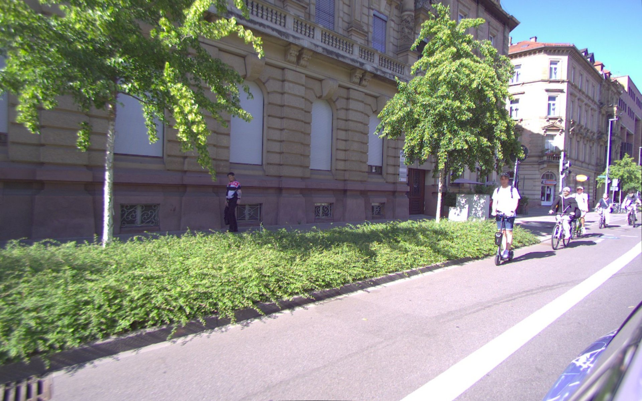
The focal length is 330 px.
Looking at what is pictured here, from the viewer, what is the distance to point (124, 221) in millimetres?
8981

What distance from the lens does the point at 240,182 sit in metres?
9.86

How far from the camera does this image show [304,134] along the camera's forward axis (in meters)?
12.7

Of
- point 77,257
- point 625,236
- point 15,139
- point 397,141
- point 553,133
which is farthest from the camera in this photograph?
point 553,133

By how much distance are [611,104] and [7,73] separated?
192ft

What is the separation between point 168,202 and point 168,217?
1.35 ft

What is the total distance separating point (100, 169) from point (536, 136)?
3835 centimetres

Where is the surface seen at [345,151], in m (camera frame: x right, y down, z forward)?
(1.22, -1.84, 14.09)

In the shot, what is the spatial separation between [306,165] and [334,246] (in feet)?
21.7

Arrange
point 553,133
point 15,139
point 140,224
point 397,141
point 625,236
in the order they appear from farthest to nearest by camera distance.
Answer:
point 553,133 → point 397,141 → point 625,236 → point 140,224 → point 15,139

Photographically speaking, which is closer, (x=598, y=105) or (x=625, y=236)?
(x=625, y=236)

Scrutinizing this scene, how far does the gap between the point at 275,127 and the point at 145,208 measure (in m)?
4.98

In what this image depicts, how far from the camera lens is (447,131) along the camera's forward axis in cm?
989

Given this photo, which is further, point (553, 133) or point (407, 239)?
point (553, 133)

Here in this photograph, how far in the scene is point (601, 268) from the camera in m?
6.91

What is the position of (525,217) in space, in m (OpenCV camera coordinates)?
(12.05, 1.14, 19.14)

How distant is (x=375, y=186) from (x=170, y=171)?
8.91 meters

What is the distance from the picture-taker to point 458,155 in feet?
36.7

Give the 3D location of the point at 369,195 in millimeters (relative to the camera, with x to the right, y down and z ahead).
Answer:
(2400, -67, 15132)

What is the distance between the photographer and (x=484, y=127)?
11130 mm

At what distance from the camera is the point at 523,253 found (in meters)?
8.70

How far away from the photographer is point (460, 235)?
8.65 m

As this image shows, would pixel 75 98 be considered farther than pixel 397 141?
No
